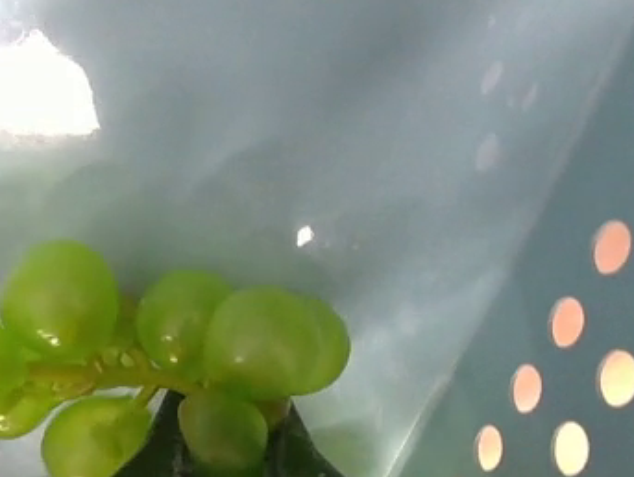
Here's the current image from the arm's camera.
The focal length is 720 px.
<question>What depth would a depth sensor at the camera report for the point at <596, 267>? In meters, please. Number only.</question>
<answer>0.12</answer>
<question>The point at <108, 113> and the point at <396, 21>: distance? In meters, please. Number only.</question>
<answer>0.05</answer>
<question>Camera distance of the point at <396, 21>? In meters, please. Number only.</question>
<answer>0.12</answer>
<question>Depth reading at the point at <324, 52>? In meters, please. Number only.</question>
<answer>0.12</answer>
<question>Roughly how far is the point at <596, 267> from the point at <30, 106> in the actual scene? In meters, please. Number only.</question>
<answer>0.10</answer>
<question>If I'm looking through this camera, how far away is the point at <256, 226>? In meters, please. Number only.</question>
<answer>0.13</answer>
<question>Estimate depth: the point at <108, 113>. In meters, please. Number only.</question>
<answer>0.12</answer>
<question>Is the separation between the point at <601, 37> and the camera under 0.3m? Write 1 for yes and 0 for no.</question>
<answer>1</answer>
